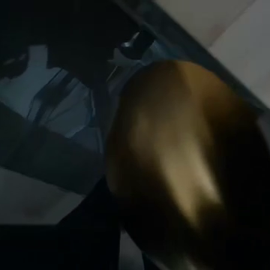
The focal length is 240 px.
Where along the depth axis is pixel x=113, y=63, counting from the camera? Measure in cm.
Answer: 13.1 cm
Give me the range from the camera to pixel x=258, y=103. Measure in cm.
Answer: 17.9 cm
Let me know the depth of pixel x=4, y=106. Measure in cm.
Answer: 12.8 cm
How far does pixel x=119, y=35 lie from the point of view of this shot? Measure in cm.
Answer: 12.3 cm
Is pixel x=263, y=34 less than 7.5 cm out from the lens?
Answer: no
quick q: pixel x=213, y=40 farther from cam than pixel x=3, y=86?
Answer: yes
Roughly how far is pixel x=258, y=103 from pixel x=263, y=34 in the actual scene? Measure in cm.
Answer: 4.8 cm
